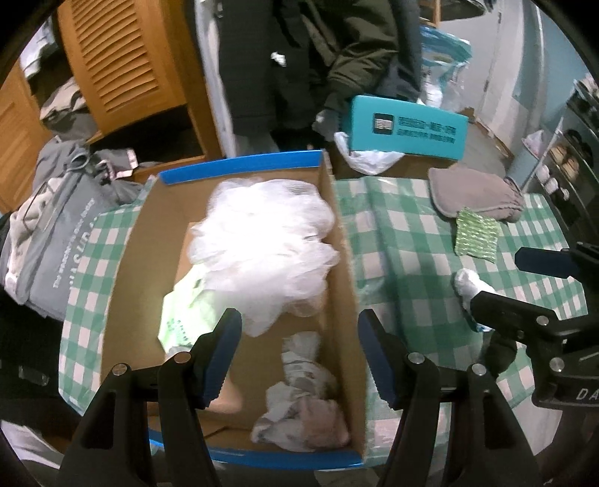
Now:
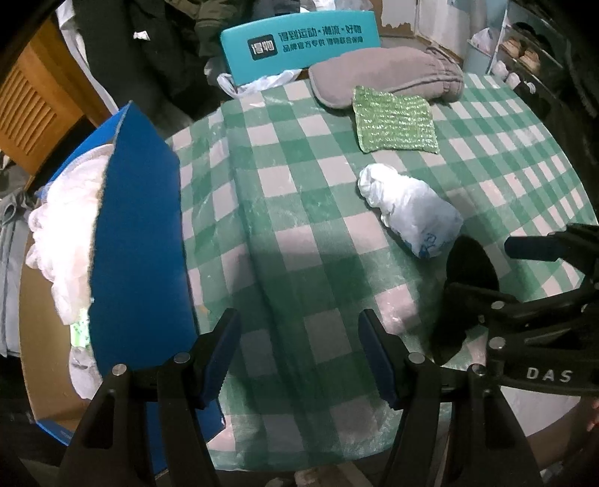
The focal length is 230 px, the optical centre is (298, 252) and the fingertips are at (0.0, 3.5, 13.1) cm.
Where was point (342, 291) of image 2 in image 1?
[440, 343]
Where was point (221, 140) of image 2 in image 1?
[368, 212]
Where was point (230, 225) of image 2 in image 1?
[379, 286]
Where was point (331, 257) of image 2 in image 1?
[437, 322]
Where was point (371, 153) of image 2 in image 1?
[459, 256]
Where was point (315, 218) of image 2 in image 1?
[430, 295]
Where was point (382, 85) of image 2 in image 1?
[476, 206]
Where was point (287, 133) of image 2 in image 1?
[414, 225]
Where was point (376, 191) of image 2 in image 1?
[467, 287]
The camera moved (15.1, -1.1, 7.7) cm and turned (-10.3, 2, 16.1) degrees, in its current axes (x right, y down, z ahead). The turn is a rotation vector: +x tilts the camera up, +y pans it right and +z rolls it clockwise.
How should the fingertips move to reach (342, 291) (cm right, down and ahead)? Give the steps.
Same point in image 1: (440, 343)
Lens distortion: too large to triangulate
Estimated depth: about 16.9 cm
Right of the camera: about 3.3 cm
Down from the camera: about 3.0 cm
From the fingertips = (right, down, depth) - fingertips = (3.3, 3.0, 16.9) - (0.0, 3.5, 13.1) = (3.3, -0.5, 3.8) cm
If I closed now, would that point be between the fingertips? no
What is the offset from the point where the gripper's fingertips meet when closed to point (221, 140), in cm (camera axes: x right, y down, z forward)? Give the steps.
Same point in image 1: (368, 212)
Lens distortion: too large to triangulate
Estimated depth: about 22.9 cm
Right of the camera: about -8.7 cm
Down from the camera: about -12.7 cm
From the fingertips = (right, down, depth) - fingertips = (-8.7, -12.7, 22.9) - (0.0, 3.5, 13.1) = (-8.7, -16.2, 9.8) cm
If I closed now, would that point be between the fingertips? no
